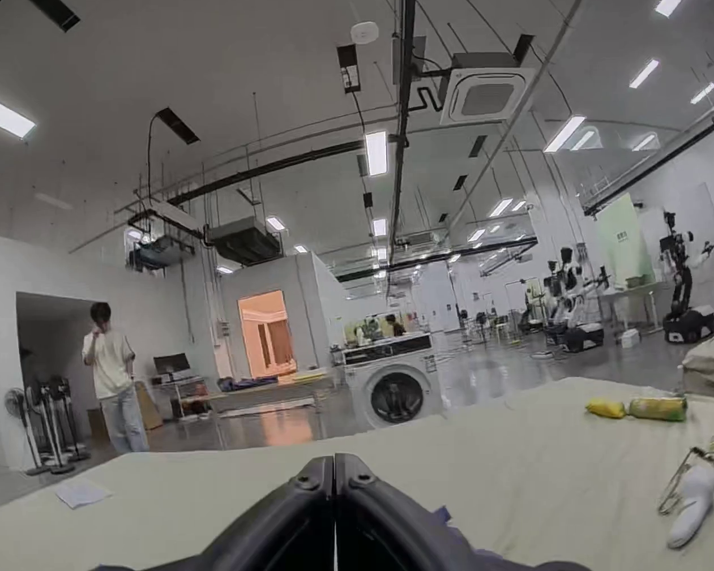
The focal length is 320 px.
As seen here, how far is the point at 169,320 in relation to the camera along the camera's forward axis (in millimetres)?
6121

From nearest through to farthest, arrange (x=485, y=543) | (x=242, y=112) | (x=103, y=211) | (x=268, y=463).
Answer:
(x=485, y=543)
(x=268, y=463)
(x=242, y=112)
(x=103, y=211)

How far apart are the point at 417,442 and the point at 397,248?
8318 millimetres

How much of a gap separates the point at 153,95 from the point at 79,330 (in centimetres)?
442.0

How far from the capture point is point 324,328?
23.006 ft

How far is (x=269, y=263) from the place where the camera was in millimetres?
7364

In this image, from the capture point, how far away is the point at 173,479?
0.773m

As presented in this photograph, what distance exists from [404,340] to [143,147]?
6329 mm

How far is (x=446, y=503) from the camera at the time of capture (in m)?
0.483

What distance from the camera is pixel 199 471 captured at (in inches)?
33.27

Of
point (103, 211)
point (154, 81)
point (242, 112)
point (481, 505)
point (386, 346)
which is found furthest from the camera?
point (103, 211)

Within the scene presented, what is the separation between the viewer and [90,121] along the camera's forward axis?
3.860 metres

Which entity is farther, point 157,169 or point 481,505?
point 157,169

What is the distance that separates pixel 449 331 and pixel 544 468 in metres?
7.959

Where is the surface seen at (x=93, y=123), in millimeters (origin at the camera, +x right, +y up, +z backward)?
(-4517, 3025, -3943)

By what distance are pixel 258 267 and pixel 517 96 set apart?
6240 mm

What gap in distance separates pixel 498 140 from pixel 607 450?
9.253 meters

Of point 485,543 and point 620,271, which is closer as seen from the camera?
point 485,543

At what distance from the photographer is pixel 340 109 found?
5856 mm

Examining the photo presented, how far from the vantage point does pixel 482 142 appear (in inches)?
313.62

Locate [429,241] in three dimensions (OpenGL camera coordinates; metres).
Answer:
(2.044, 1.263, -8.935)

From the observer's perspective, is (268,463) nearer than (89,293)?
Yes

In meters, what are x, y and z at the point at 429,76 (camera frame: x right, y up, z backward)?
(0.820, 2.338, -3.086)
